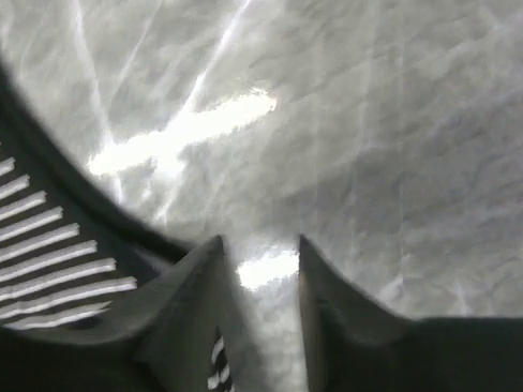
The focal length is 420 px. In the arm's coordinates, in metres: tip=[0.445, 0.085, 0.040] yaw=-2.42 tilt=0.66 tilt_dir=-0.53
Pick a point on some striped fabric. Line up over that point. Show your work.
Striped fabric: pixel (6, 258)
Where the gripper would land: (276, 224)
Error right in the image: about -0.138 m
Error up in the image: about -0.028 m
Image right, in the arm's axes = (cos(yaw), sin(yaw)) = (cos(-2.42), sin(-2.42)) = (-0.751, -0.661)
Image up, in the arm's axes = (-sin(yaw), cos(yaw)) = (0.661, -0.751)
Move = error right * image right + error up * image up = -0.138 * (-0.751, -0.661) + (-0.028) * (0.661, -0.751) = (0.085, 0.112) m
New position = tip + move = (0.445, 0.085) + (0.085, 0.112) = (0.530, 0.197) m
Distance to move = sqrt(0.085^2 + 0.112^2) = 0.141 m
Already lined up (within 0.02 m)? 0.141 >= 0.02, so no
